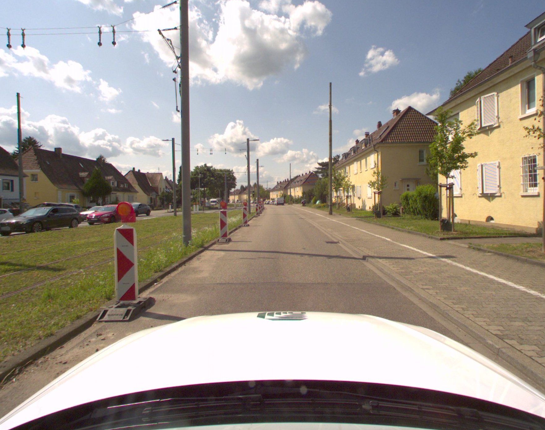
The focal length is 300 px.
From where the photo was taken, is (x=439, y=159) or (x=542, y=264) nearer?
(x=542, y=264)

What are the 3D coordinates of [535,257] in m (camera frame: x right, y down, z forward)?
(5.59, 0.89, 6.31)

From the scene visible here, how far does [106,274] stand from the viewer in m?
6.10

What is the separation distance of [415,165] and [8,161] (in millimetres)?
44798

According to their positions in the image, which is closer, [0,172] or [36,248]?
[36,248]

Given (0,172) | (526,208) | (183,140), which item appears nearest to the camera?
(183,140)

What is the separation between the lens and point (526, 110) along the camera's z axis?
11.0m

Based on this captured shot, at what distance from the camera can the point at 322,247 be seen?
9.38 meters

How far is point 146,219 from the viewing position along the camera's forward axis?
87.1 ft

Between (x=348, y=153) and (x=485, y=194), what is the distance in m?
34.0

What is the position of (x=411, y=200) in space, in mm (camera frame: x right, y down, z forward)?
(9251, -1006, 19734)

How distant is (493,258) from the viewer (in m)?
6.73

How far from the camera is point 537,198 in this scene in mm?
10508

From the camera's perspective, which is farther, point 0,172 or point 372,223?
point 0,172

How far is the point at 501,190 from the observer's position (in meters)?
12.3

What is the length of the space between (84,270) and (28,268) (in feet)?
5.44

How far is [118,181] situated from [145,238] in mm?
51590

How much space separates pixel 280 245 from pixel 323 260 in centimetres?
235

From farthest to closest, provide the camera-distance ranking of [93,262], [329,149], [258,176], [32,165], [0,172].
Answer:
[258,176]
[32,165]
[0,172]
[329,149]
[93,262]

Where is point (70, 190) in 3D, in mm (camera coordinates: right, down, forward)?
(-29483, -3594, 44276)

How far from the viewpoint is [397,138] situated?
86.4ft

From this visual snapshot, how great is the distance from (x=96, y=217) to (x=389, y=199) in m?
24.3

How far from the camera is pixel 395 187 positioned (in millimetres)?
27055
